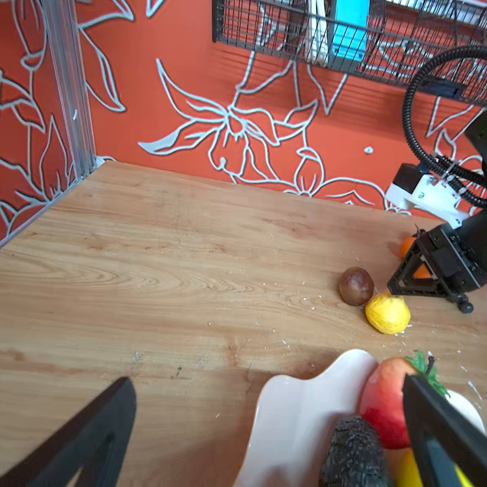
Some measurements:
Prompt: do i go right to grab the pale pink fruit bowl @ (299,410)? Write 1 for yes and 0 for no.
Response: 1

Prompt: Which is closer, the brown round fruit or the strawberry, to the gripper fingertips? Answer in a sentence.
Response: The strawberry is closer.

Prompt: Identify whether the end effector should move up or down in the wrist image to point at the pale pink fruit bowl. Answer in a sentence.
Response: Shift down, then it points at the pale pink fruit bowl.

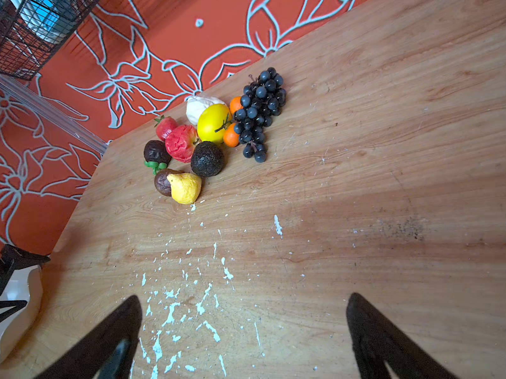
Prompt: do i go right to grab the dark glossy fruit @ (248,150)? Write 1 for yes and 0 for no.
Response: 1

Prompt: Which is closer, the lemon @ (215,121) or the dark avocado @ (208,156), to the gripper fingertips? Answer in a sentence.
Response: The dark avocado is closer.

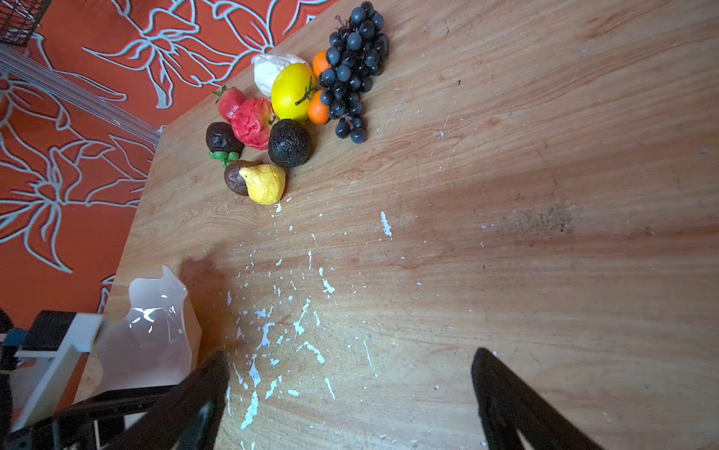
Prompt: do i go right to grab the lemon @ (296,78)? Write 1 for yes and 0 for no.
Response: 0

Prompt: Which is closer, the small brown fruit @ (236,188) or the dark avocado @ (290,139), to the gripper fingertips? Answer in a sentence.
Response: The dark avocado is closer.

